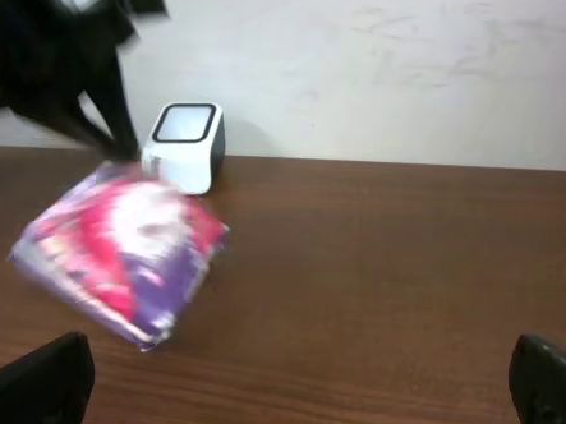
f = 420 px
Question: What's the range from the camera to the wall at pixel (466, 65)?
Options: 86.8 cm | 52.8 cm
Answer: 52.8 cm

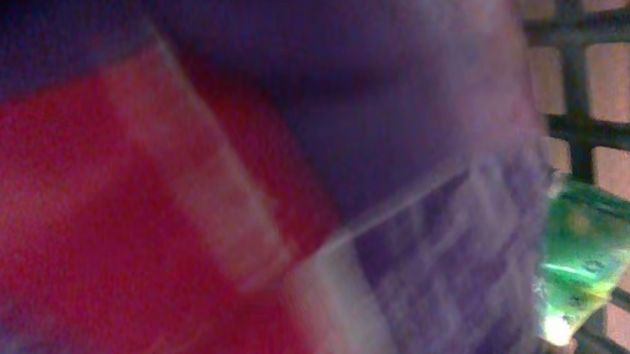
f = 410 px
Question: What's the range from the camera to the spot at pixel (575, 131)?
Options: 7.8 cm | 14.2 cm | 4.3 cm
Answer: 14.2 cm

